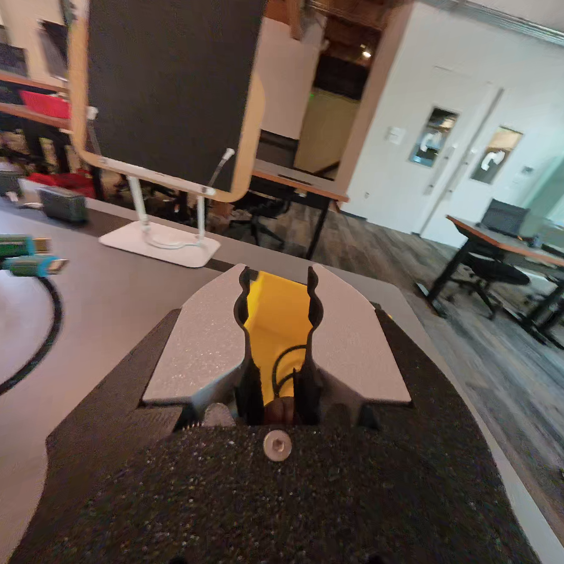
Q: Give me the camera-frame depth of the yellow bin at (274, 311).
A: 0.39 metres
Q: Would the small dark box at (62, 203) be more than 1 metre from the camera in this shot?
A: no
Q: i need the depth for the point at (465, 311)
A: 2.36 metres
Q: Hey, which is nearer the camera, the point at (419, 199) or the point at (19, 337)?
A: the point at (19, 337)
